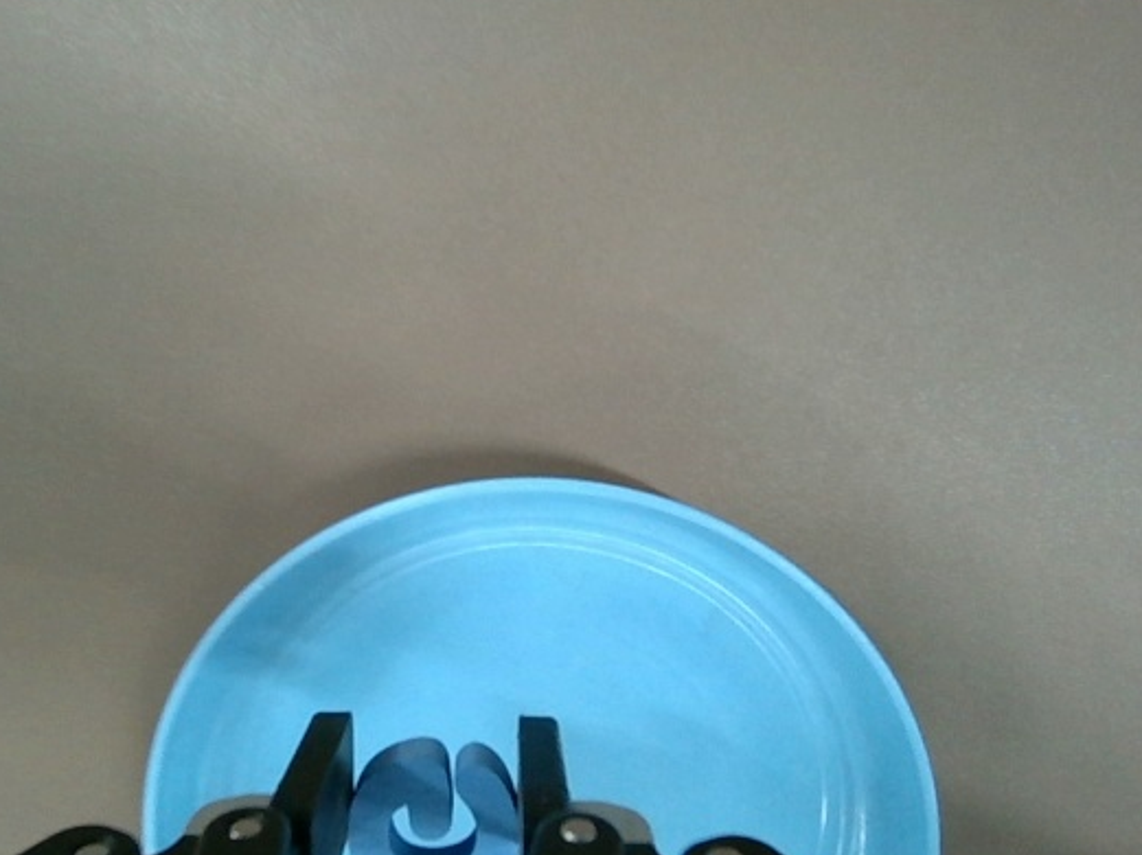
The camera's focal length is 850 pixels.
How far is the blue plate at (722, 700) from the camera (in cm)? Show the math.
Physical size ≈ 18.1 cm
Edge pixels: (152, 754), (904, 701)
Apparent size = √((904 − 152)² + (754 − 701)²) = 754 px
Distance = focal length × physical size / apparent size = 850 × 18.1 / 754 = 20.4 cm
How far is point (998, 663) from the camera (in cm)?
22.2
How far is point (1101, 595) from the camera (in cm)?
21.8
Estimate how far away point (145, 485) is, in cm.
22.6
